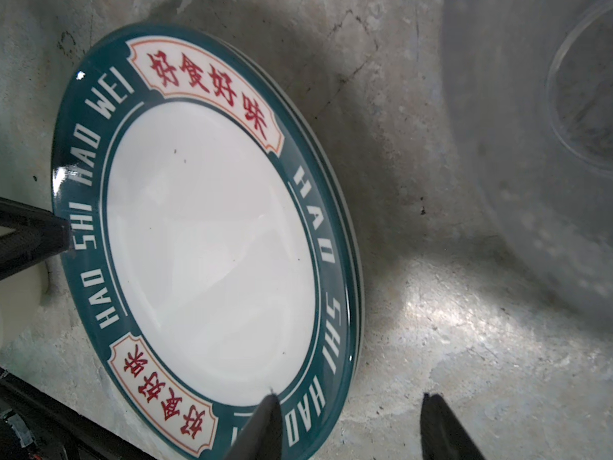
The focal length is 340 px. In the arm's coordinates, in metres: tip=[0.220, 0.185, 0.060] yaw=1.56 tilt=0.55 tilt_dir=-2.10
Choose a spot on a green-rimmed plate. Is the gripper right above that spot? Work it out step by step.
Green-rimmed plate: pixel (213, 262)
Going straight down, the gripper lands at: (407, 323)
Error right in the image: about -0.098 m
Error up in the image: about 0.013 m
Image right, in the arm's axes = (cos(yaw), sin(yaw)) = (cos(1.56), sin(1.56)) = (0.011, 1.000)
Image up, in the arm's axes = (-sin(yaw), cos(yaw)) = (-1.000, 0.011)
Move = error right * image right + error up * image up = -0.098 * (0.011, 1.000) + 0.013 * (-1.000, 0.011) = (-0.014, -0.098) m
Target = tip + move = (0.220, 0.185) + (-0.014, -0.098) = (0.206, 0.087) m
Distance to move = sqrt((-0.014)^2 + (-0.098)^2) = 0.099 m
Lined up (within 0.02 m)? 0.099 >= 0.02, so no
